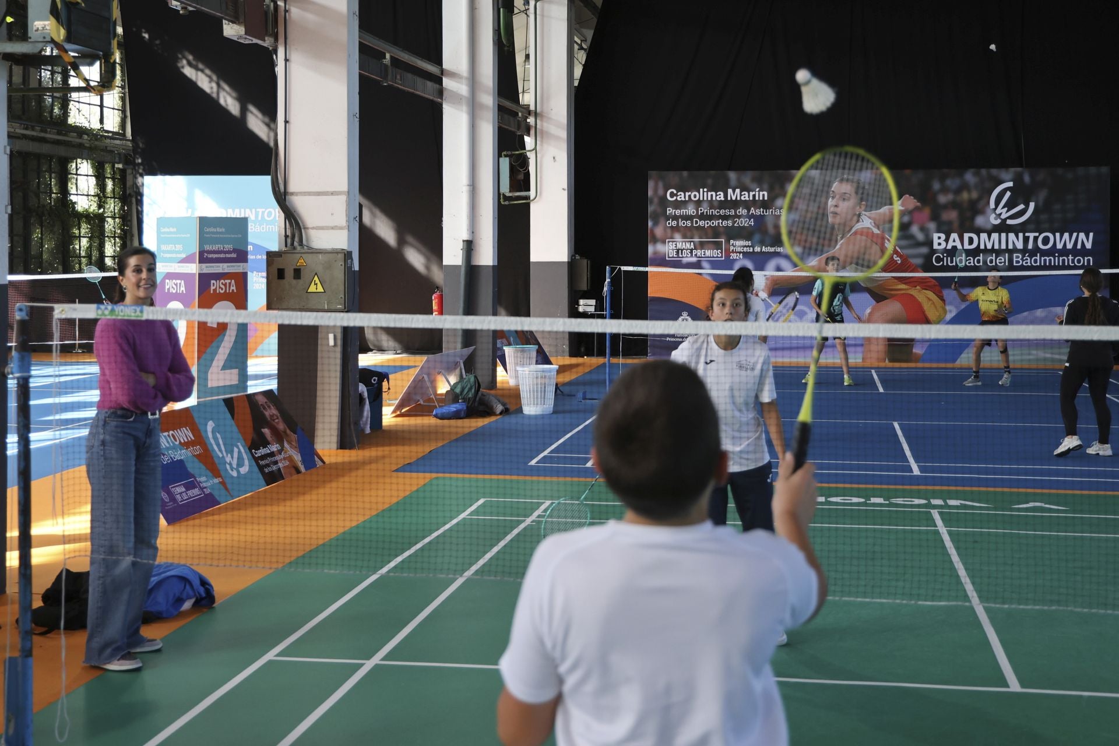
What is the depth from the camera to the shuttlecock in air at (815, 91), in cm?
405.5
